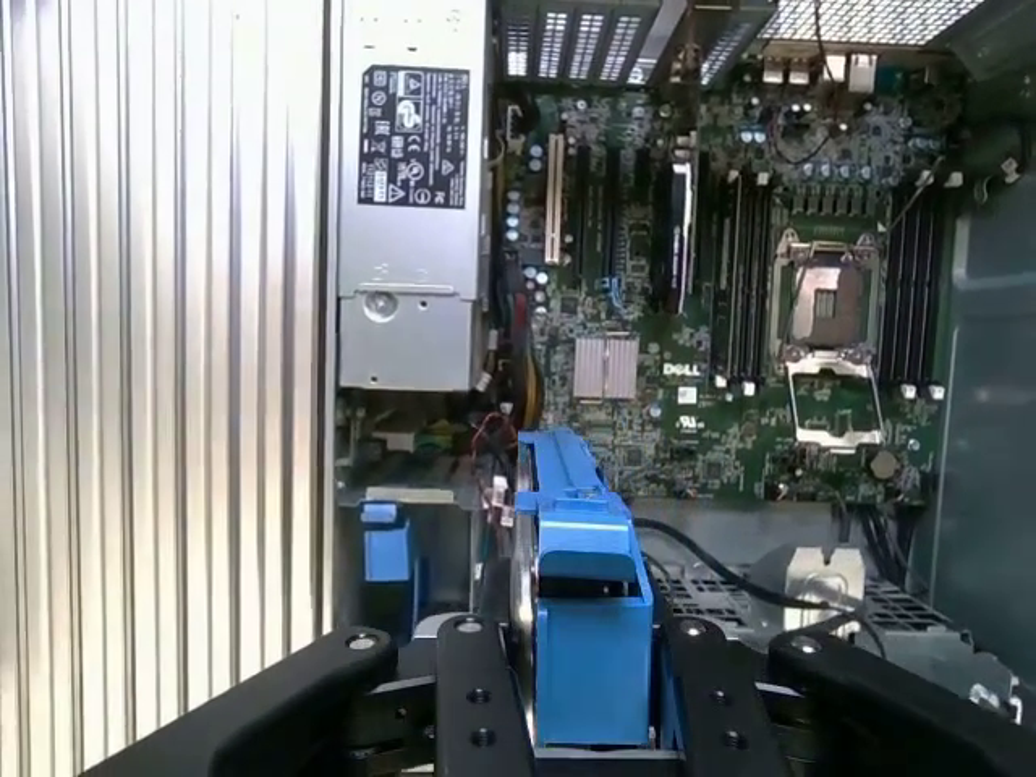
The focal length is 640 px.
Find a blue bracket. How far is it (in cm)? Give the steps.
Position in the image: (591, 638)
Edges: (541, 593), (649, 582)
Size in the image = sqrt((649 - 541)^2 + (593 - 582)^2) = 109 px
Physical size: about 1.9 cm
Distance from the camera = focal length * physical size / size in the image = 640 * 1.9 / 109 = 11.2 cm
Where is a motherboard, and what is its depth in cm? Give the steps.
Position in the image: (729, 251)
Edges: (721, 496), (732, 88)
Size in the image = sqrt((732 - 721)^2 + (496 - 88)^2) = 408 px
Physical size: about 28.3 cm
Distance from the camera = focal length * physical size / size in the image = 640 * 28.3 / 408 = 44.4 cm
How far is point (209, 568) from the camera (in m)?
0.475
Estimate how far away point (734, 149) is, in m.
0.435
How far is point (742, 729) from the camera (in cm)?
8.5
